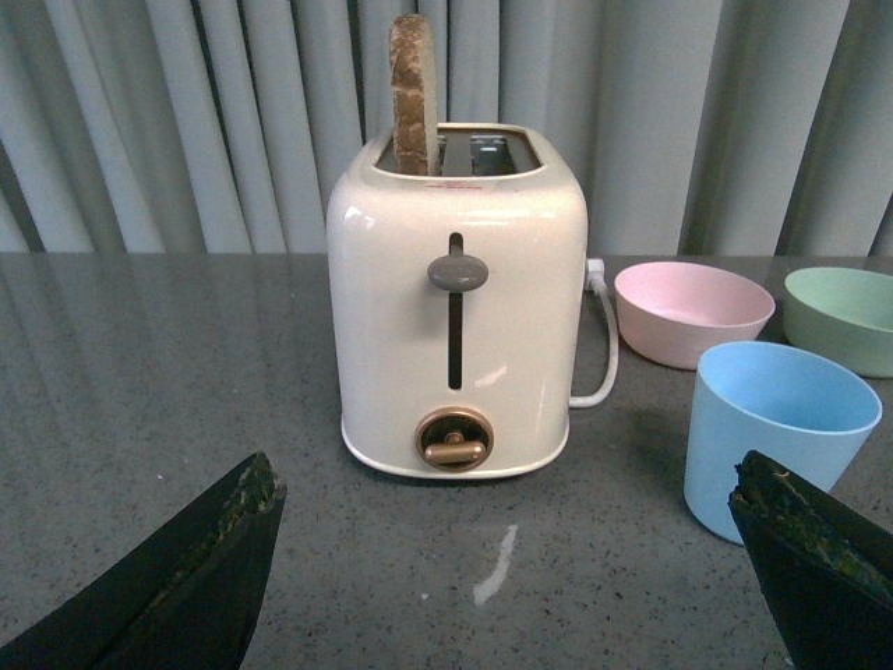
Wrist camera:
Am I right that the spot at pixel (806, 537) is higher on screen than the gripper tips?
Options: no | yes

no

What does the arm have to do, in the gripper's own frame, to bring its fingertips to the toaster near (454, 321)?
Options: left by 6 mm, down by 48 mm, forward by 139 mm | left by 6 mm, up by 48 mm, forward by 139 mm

left by 6 mm, down by 48 mm, forward by 139 mm

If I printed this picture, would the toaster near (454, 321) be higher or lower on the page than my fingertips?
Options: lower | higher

higher

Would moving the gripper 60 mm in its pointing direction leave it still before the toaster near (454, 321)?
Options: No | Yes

Yes

